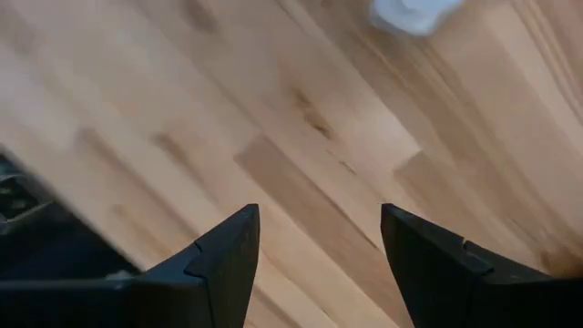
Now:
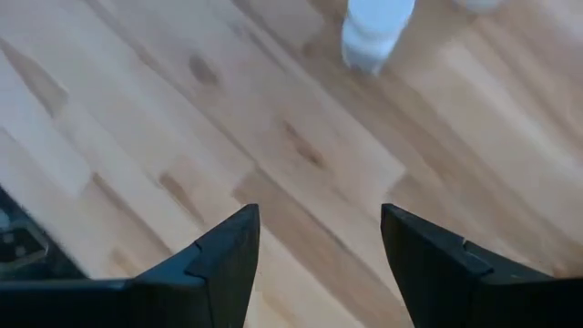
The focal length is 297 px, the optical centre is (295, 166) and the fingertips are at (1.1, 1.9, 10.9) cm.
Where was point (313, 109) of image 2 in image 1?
[326, 74]
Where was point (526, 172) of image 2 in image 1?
[543, 160]
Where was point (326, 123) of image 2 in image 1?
[339, 91]
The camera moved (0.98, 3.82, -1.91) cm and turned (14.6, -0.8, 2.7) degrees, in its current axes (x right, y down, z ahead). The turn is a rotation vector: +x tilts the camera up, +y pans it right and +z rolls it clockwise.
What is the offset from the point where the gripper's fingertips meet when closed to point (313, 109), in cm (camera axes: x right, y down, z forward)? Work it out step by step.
In image 1: (326, 74)
Lens distortion: small
Corrected for the turn = (326, 74) rotated by (-14.6, 0.8, -2.7) degrees = (326, 151)
Disparity in y = 151 - 109 = 42 px
Pixels from centre = 151 - 166 = -15 px
Depth = (focal length * move down - pixels from centre * move ahead) / disparity = (297 * 3.82 - (-15) * (-1.91)) / 42 = (1134.54 - 28.65) / 42 = 1105.89 / 42 = 26.3 cm
Right of the camera = (x - centre x) * depth / focal length = (313 - 295) * 26.3 / 297 = 1.6 cm
Down from the camera = (y - centre y) * depth / focal length = (109 - 166) * 26.3 / 297 = -5.0 cm
Offset = (right, down, depth) - fingertips = (1.6, -5.0, 26.3) - (1.1, 1.9, 10.9) = (0.5, -6.9, 15.4) cm
Is that point where the fingertips would close? no
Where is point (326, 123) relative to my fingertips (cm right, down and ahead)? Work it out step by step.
In image 1: (339, 91)
Lens distortion: small
Corrected for the turn = (339, 91) rotated by (-14.6, 0.8, -2.7) degrees = (340, 166)
Disparity in y = 166 - 123 = 43 px
Pixels from centre = 166 - 166 = 0 px
Depth = (focal length * move down - pixels from centre * move ahead) / disparity = (297 * 3.82 - 0 * (-1.91)) / 43 = (1134.54 - 0) / 43 = 1134.54 / 43 = 26.4 cm
Right of the camera = (x - centre x) * depth / focal length = (326 - 295) * 26.4 / 297 = 2.8 cm
Down from the camera = (y - centre y) * depth / focal length = (123 - 166) * 26.4 / 297 = -3.8 cm
Offset = (right, down, depth) - fingertips = (2.8, -3.8, 26.4) - (1.1, 1.9, 10.9) = (1.7, -5.7, 15.5) cm
Is that point where the fingertips would close? no
